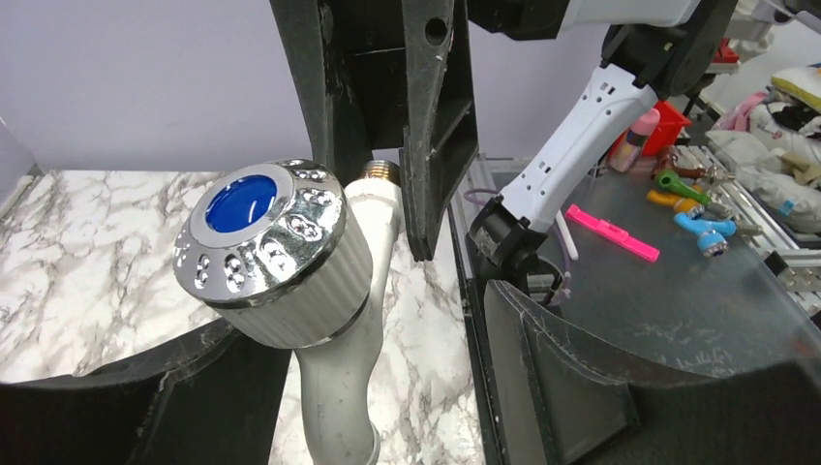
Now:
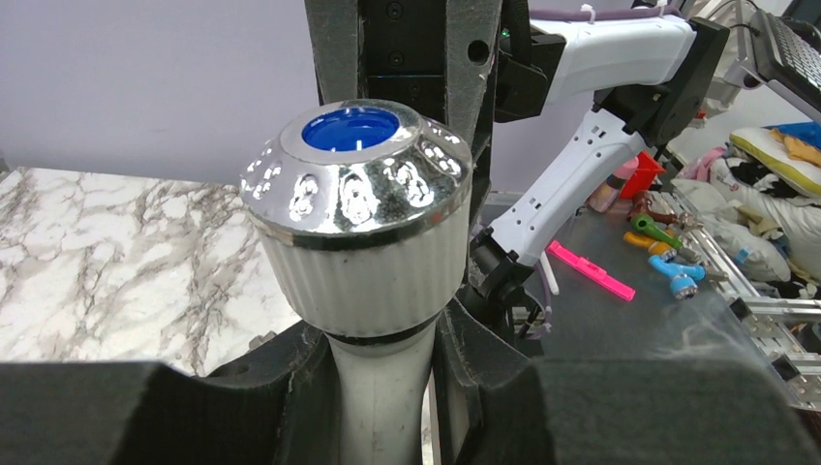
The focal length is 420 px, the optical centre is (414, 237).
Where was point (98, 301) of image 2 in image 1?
[130, 292]
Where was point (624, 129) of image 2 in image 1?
[635, 83]
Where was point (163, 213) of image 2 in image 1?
[184, 205]
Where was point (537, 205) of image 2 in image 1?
[547, 169]
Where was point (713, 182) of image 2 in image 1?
[753, 131]
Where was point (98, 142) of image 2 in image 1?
[118, 141]
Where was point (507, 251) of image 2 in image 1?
[518, 218]
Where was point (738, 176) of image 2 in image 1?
[781, 122]
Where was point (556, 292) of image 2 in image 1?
[575, 256]
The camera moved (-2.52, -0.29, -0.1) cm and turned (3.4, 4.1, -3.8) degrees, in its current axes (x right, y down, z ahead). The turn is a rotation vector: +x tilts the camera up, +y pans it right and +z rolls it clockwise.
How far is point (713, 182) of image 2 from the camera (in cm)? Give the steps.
In image 1: (753, 131)
Lens distortion: small
With the camera's turn undone = (753, 131) rotated by (-3.4, -4.1, 3.8) degrees = (708, 182)
Parallax in x = 708 − 713 = -5 px, too small to triangulate
Depth ≈ 209.3 cm
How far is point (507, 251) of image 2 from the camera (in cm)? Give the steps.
In image 1: (518, 218)
Lens distortion: small
With the camera's turn undone = (518, 218) rotated by (-3.4, -4.1, 3.8) degrees = (487, 249)
Parallax in x = 487 − 507 = -20 px
Pixels from centre = 487 − 414 = 73 px
Depth = (focal length × move right − pixels from centre × move ahead) / parallax = (420 × (-2.52) − 73 × (-0.1)) / (-20) = (-1058.4 − (-7.3)) / (-20) = -1051.1 / (-20) = 52.6 cm
